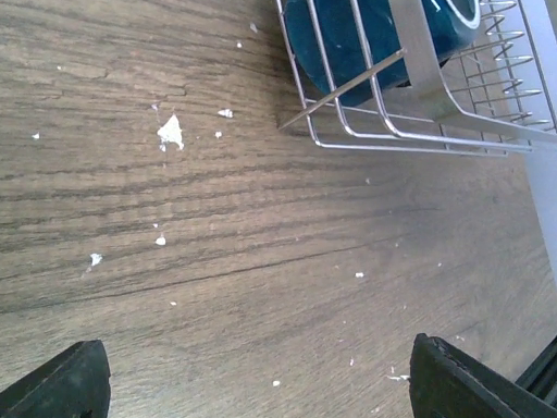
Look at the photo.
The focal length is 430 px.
**Question:** How much more distant from the viewpoint is the surface at (370,45) than the surface at (14,137)? Round it. Tell me briefly.
**Answer:** Approximately 7 cm.

**Question:** How much more distant from the viewpoint is the surface at (463,337) than the surface at (220,72)? Round it. Tell me briefly.
**Answer:** Approximately 15 cm.

**Question:** How much more distant from the viewpoint is the surface at (297,139) than the surface at (361,68)? Round it. Tell me briefly.
**Answer:** Approximately 4 cm.

**Question:** How far apart, point to point, are the surface at (297,139) and the surface at (463,337)? Round it. Tell me briefly.
**Answer:** Somewhere around 26 cm.

**Question:** From the camera's point of view, is the surface at (309,393) more than 60 cm away? Yes or no?
**Answer:** no

**Question:** What distance separates the surface at (14,137) from the surface at (370,45)? Round it. Answer in a sentence.
**Answer:** I'd say 19 cm.

